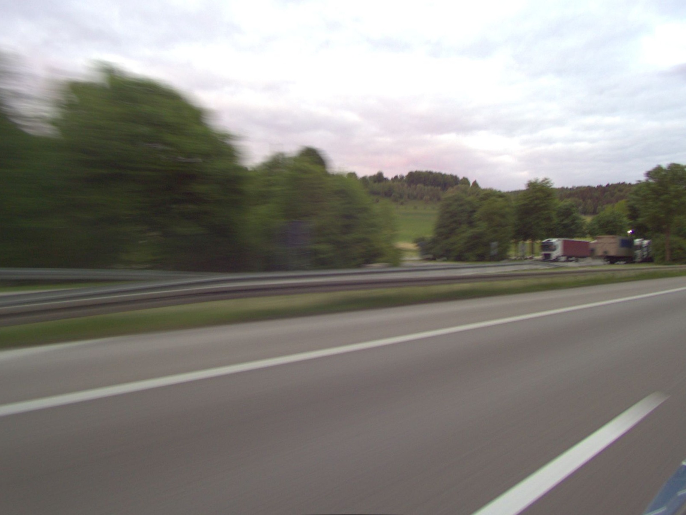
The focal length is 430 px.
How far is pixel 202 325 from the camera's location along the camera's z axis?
848cm

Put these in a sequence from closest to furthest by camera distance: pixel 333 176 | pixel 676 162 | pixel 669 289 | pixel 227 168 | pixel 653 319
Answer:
pixel 653 319, pixel 669 289, pixel 227 168, pixel 333 176, pixel 676 162

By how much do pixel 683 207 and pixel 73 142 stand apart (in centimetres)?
5928

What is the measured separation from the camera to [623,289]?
717 inches

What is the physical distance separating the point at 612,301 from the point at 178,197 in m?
21.5

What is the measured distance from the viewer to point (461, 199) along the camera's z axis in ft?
246

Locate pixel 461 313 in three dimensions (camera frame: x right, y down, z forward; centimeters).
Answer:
(292, 133, 1040)

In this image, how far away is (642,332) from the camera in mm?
7989

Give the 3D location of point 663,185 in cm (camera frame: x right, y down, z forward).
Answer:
(3621, -784, 4700)

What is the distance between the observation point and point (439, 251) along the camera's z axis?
7248 cm

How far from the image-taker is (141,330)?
26.0ft

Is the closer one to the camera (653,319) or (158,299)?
(158,299)

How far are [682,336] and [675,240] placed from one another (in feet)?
171

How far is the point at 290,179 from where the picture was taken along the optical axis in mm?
36186

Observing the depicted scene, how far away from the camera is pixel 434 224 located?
76.0 meters

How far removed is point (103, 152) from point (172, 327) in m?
18.0

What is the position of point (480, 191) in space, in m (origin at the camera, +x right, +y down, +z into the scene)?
(25.01, -11.55, 76.47)

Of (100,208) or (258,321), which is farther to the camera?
(100,208)

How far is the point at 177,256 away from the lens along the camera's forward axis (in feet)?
82.5

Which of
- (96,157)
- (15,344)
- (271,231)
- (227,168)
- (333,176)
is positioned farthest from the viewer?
(333,176)

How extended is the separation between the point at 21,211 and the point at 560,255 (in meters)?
73.2

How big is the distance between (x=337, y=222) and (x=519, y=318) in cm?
2772

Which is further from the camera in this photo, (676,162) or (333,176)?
(676,162)
